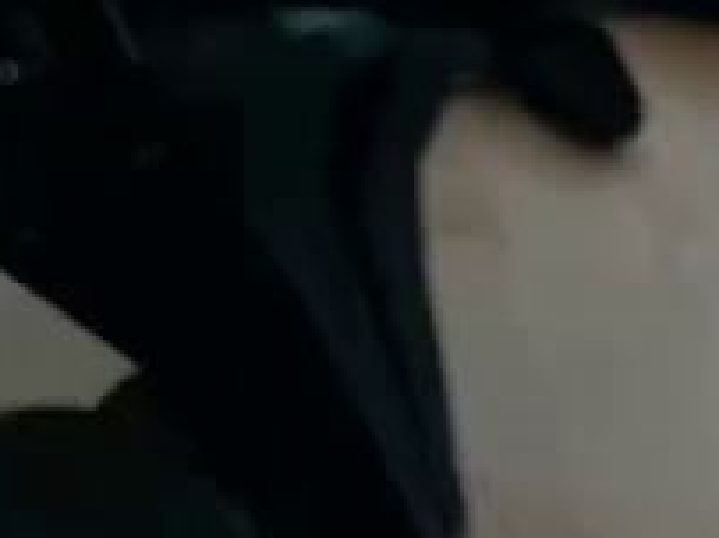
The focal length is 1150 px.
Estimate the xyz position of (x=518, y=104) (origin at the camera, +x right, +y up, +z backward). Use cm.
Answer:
(4.4, 4.5, -32.1)

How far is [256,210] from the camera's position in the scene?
154 mm

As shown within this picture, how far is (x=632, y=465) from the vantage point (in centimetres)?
24.8

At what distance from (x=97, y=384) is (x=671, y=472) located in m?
0.122

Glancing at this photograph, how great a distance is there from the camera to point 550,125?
1.041 feet

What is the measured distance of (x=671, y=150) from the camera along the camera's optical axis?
0.319m

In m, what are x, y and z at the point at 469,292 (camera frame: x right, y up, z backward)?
(0.027, -0.005, -0.275)

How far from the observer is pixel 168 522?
15.7 centimetres

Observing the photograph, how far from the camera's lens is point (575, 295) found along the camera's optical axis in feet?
0.915

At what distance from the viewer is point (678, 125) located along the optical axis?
0.326 meters

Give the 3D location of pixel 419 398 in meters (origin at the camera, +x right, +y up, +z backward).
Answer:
(0.009, -0.019, -0.170)

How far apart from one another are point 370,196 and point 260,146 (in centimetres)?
2.0

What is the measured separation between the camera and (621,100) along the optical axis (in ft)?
1.016

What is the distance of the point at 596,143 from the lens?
1.034 ft
